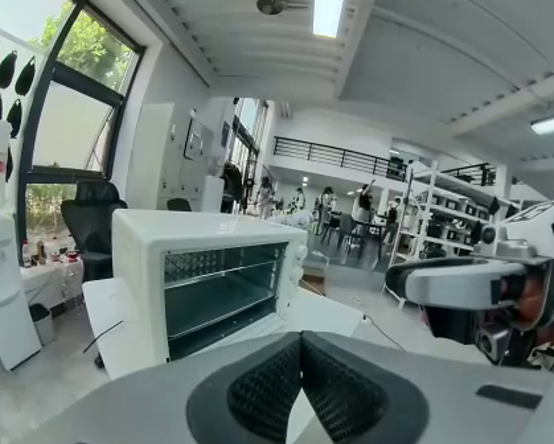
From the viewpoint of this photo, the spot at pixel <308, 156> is 4.89 meters away.
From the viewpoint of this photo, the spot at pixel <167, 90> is 2.01 meters away.
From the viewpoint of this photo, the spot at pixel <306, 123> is 4.85 meters away.
